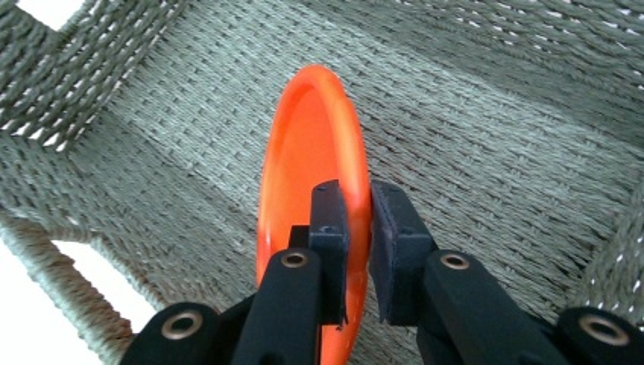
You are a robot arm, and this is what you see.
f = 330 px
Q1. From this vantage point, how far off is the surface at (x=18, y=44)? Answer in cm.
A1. 22.6cm

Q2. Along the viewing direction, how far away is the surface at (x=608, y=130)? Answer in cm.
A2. 19.9cm

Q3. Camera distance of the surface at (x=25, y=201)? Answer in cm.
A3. 17.2cm

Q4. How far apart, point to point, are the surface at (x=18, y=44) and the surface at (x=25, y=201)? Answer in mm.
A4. 129mm

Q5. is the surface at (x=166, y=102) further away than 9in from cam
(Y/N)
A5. Y

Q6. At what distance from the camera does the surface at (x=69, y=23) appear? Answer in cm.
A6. 24.2cm

